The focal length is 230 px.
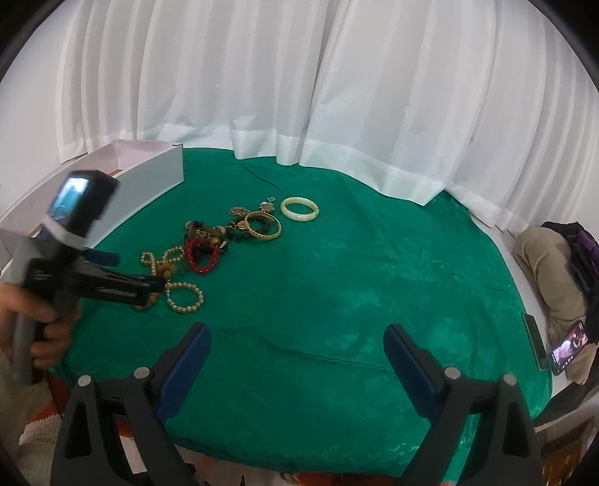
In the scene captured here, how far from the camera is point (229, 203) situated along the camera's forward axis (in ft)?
1.454

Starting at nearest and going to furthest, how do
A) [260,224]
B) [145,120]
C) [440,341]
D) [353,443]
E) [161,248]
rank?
[353,443]
[440,341]
[161,248]
[260,224]
[145,120]

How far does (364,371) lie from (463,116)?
2.160 feet

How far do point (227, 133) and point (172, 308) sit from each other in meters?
0.576

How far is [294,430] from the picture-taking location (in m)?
0.176

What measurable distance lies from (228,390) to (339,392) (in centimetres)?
11.6

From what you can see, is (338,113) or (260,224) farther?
(338,113)

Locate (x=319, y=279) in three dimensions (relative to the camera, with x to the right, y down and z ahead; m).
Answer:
(0.030, 0.033, 0.325)

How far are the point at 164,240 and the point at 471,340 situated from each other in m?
0.519

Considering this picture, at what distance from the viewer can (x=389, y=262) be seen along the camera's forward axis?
376mm

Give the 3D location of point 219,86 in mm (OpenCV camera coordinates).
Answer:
(-220, -471, 481)

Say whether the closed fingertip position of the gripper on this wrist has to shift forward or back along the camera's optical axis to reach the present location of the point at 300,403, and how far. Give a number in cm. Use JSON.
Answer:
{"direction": "forward", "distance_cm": 6.9}

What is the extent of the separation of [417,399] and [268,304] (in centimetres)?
22.9

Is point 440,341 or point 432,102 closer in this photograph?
point 440,341

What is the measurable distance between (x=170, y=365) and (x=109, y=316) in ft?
0.794

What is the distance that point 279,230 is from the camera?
0.387m

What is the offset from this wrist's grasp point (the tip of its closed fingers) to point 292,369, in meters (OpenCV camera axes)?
(-0.008, 0.084, 0.095)

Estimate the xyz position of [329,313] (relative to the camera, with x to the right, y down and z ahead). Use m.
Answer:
(0.040, 0.072, 0.285)

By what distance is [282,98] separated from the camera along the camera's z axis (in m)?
0.526

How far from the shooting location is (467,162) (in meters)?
0.538

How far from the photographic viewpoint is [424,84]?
394 millimetres

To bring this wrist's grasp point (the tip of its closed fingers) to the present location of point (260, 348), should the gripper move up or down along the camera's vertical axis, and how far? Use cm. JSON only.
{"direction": "down", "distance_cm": 6.5}

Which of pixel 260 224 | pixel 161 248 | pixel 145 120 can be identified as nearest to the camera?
pixel 161 248

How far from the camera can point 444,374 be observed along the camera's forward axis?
6.4 cm

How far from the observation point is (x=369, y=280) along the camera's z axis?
338 mm

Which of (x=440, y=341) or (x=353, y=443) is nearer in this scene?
(x=353, y=443)

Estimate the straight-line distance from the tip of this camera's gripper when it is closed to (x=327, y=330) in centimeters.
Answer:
15.1
